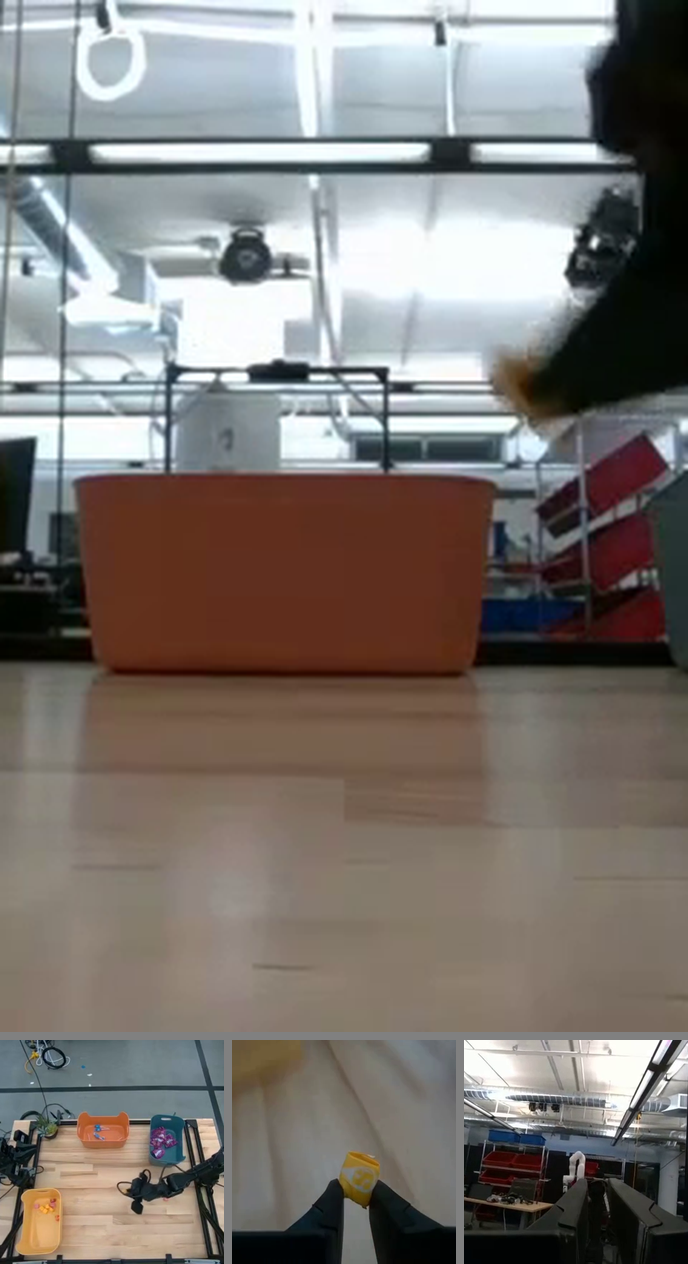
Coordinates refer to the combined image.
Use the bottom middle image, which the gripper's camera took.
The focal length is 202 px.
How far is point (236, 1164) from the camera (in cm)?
26.6
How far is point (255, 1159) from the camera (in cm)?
26.3
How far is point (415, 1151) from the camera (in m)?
0.221
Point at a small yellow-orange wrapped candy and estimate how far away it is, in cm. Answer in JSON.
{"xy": [360, 1178], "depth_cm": 9.7}
